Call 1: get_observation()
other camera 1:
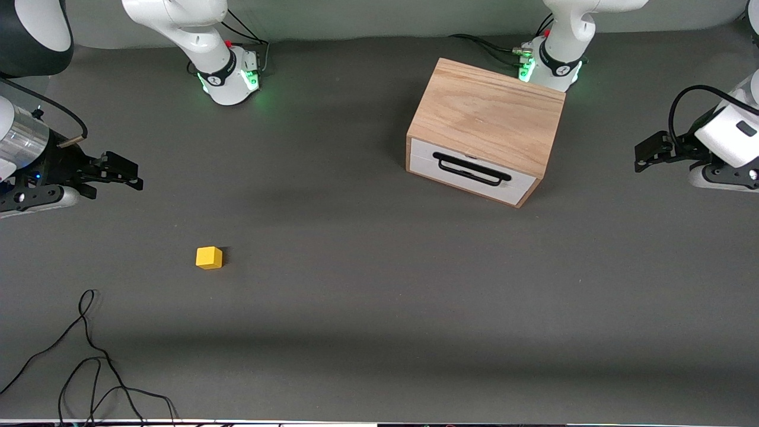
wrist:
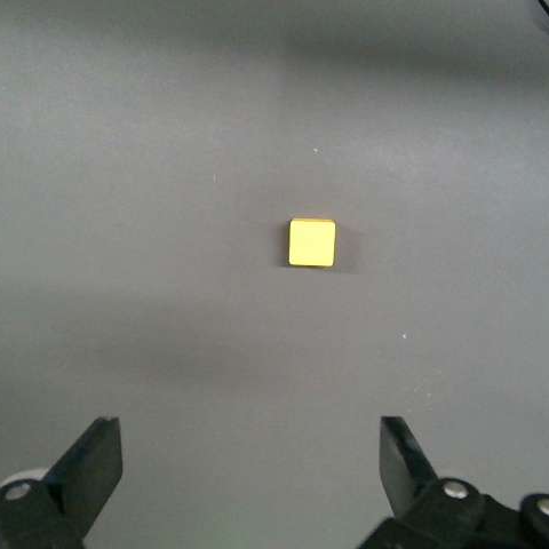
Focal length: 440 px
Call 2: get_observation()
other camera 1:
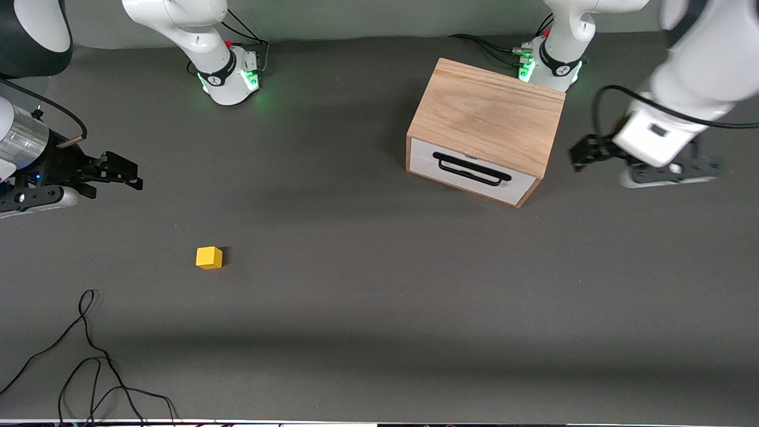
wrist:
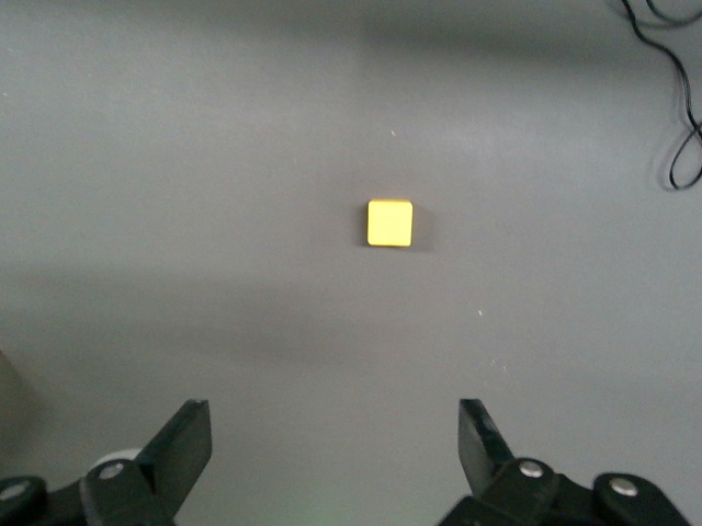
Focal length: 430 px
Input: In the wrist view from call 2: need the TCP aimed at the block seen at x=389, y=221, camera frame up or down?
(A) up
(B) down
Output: A
